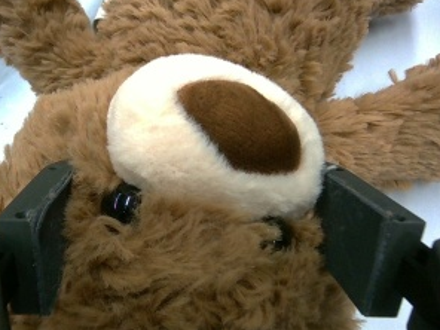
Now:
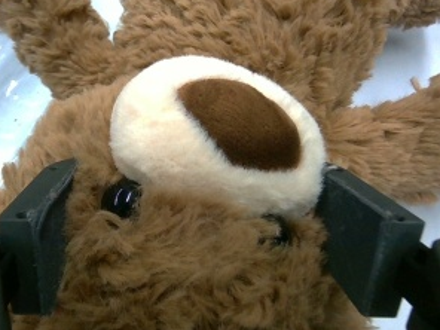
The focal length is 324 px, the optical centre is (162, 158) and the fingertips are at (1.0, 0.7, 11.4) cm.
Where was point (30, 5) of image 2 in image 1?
out of view
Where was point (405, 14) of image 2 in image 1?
[381, 3]
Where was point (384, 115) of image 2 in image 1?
[366, 107]
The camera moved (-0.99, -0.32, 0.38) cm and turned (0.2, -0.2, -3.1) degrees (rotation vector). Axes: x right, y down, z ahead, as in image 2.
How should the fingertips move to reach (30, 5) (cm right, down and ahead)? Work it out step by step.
In image 1: out of view, so can't triangulate
Estimated depth ≈ 15.3 cm
Right of the camera = (x − centre x) × depth ÷ focal length = (30 − 162) × 15.3 ÷ 324 = -6.2 cm
Down from the camera = (y − centre y) × depth ÷ focal length = (5 − 158) × 15.3 ÷ 324 = -7.2 cm
From the fingertips = (right, down, depth) − fingertips = (-6.2, -7.2, 15.3) − (1.0, 0.7, 11.4) = (-7.2, -7.9, 3.9) cm
Between the fingers? no
